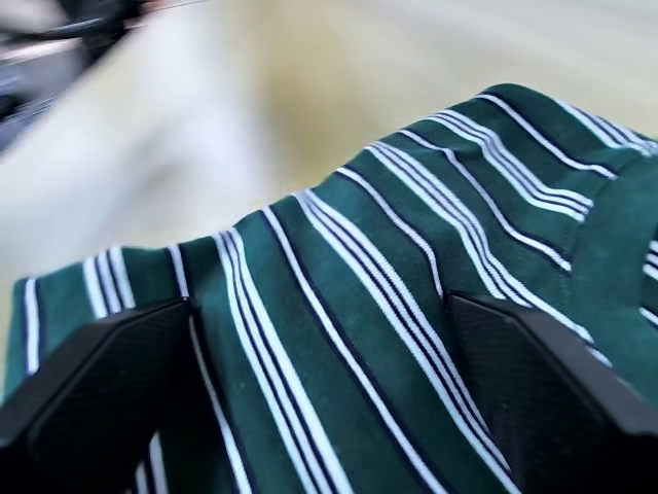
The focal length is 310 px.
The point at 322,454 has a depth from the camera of 7.7 cm.
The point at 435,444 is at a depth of 7.8 cm.
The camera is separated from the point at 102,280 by 9.8 cm.
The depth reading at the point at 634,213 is 9.9 cm.
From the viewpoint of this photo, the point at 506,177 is 12.3 cm away.
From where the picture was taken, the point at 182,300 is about 8.9 cm away.
